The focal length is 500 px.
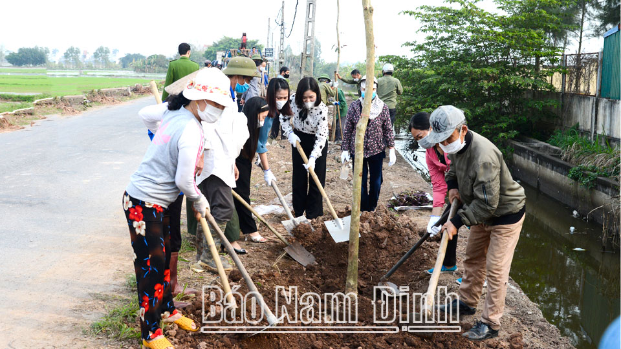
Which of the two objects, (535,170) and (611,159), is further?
(535,170)

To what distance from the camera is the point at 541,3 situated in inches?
494

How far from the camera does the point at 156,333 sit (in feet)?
9.82

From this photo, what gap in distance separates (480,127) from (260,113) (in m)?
10.0

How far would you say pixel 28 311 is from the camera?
136 inches

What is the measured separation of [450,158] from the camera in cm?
365

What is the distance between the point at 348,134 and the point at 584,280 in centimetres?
359

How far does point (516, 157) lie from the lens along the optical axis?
12.2 metres

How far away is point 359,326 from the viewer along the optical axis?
3711 millimetres

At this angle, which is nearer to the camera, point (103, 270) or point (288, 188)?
point (103, 270)

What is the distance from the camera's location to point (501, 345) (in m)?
3.49

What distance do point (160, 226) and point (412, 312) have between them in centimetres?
201

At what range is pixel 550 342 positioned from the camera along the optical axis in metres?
3.83

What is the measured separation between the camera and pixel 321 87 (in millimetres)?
9680

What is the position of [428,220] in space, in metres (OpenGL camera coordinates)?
(1.56, -0.61, -6.65)

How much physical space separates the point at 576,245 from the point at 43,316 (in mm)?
7195

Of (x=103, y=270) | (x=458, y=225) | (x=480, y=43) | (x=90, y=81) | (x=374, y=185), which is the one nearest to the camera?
(x=458, y=225)

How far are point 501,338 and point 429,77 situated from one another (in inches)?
432

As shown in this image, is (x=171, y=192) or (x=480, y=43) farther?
(x=480, y=43)

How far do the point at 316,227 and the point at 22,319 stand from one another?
10.2 feet

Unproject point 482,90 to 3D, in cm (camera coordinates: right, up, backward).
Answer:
(451, 222, -1325)

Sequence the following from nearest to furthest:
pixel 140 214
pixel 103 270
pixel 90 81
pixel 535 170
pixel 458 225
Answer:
pixel 140 214 → pixel 458 225 → pixel 103 270 → pixel 535 170 → pixel 90 81

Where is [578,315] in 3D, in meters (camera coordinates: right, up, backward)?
(2.92, -1.53, -5.49)
